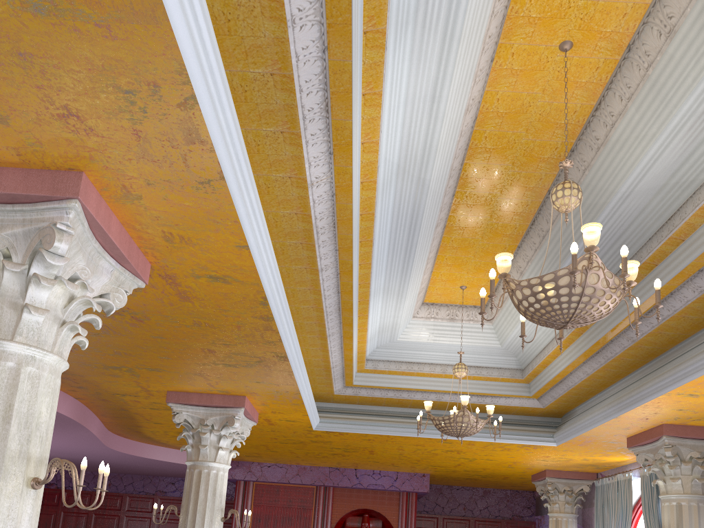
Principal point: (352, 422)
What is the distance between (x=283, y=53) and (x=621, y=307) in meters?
4.47

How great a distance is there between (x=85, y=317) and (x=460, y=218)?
164 inches

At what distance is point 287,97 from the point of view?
10.6 feet

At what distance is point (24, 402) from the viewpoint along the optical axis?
3.21m

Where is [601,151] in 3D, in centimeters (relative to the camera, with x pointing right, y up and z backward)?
(205, 222, -482)

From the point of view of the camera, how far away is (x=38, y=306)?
3.28m

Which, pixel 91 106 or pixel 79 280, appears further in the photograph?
pixel 79 280

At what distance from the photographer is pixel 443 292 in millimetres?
8185

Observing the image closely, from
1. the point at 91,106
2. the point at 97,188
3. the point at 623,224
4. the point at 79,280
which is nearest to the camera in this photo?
the point at 91,106

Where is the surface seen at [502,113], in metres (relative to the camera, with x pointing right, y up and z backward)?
(1.22, 2.51, -4.78)

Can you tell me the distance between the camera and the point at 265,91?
3193 mm

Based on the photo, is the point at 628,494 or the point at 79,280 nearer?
the point at 79,280

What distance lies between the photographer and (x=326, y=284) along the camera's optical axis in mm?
5581

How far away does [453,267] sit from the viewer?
7429 millimetres

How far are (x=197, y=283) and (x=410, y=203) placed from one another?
211 cm

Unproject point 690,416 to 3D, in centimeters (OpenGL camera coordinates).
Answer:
(413, 7, -719)

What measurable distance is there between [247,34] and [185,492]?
234 inches

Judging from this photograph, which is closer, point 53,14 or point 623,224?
point 53,14

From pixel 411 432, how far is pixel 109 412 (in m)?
4.90

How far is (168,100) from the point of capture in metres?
2.53

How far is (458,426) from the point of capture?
7.33 meters

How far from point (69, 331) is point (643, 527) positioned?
1093 cm

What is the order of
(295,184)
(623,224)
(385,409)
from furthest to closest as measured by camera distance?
(385,409)
(623,224)
(295,184)
